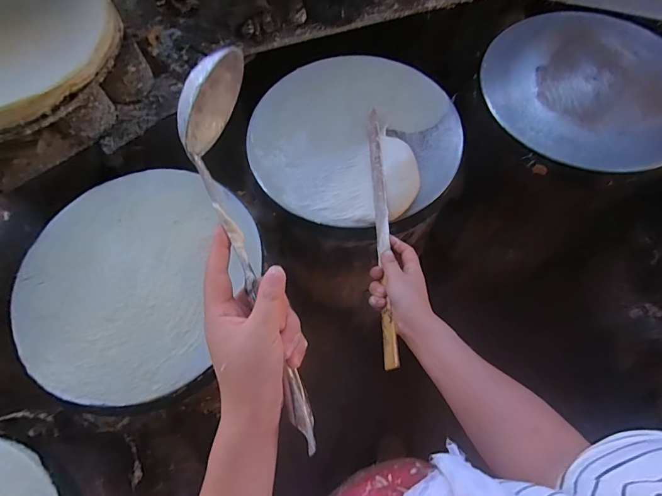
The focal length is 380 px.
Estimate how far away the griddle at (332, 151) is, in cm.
65.2
